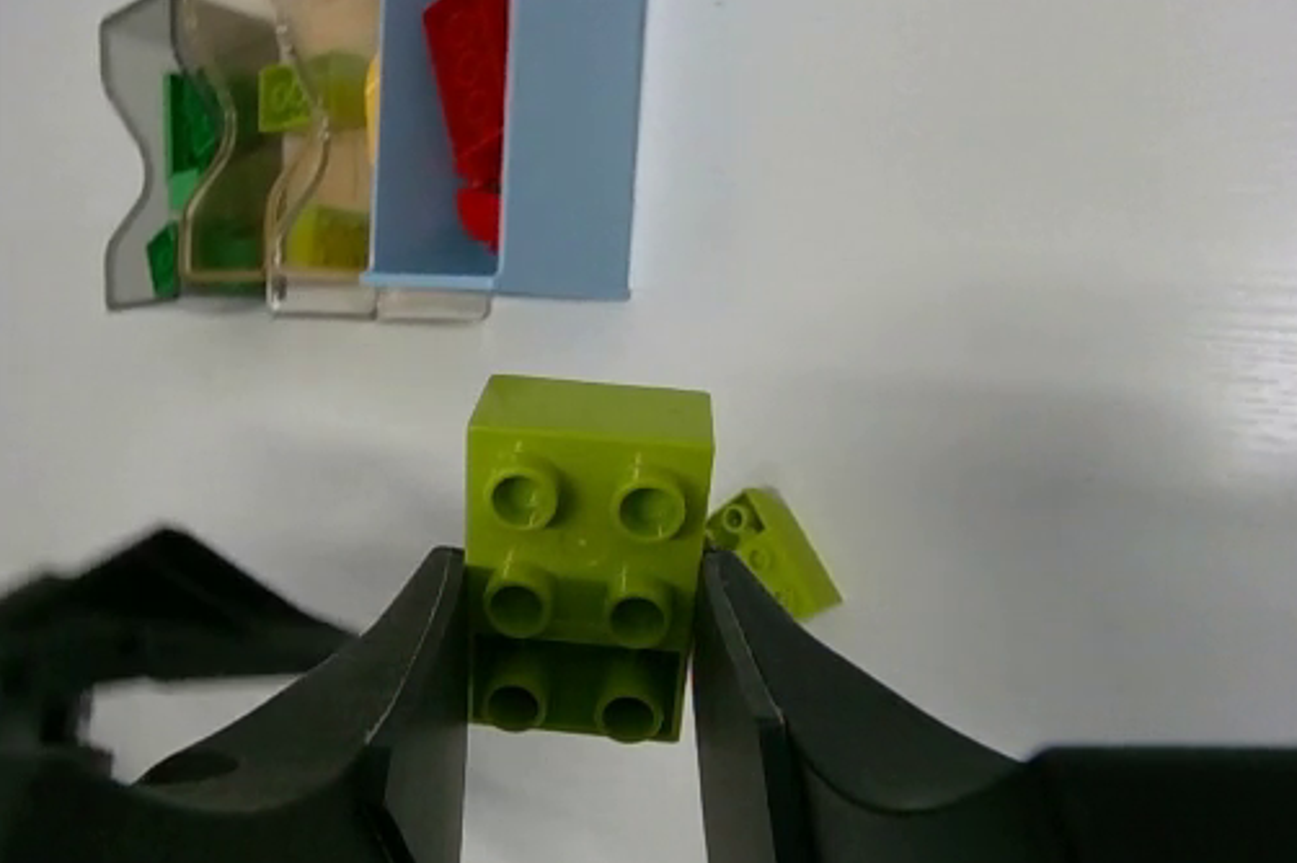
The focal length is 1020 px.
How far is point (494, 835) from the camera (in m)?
0.457
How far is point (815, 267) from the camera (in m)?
0.349
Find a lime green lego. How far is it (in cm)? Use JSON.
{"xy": [590, 476], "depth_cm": 13.0}
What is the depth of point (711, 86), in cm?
37.5
